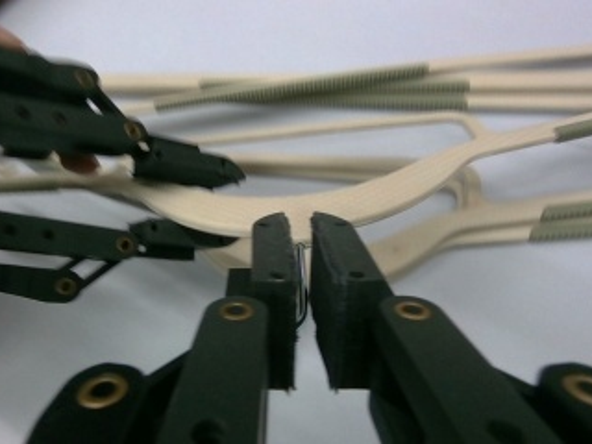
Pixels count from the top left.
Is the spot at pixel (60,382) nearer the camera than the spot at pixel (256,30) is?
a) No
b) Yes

b

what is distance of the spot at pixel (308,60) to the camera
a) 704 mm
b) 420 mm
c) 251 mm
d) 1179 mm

c

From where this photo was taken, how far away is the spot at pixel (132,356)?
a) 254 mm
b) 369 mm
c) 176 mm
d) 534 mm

c

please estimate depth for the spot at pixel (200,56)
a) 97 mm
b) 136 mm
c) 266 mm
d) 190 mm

c

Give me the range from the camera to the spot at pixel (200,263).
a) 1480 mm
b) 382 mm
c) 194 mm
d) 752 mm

c

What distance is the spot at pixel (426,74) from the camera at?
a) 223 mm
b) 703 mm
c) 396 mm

a

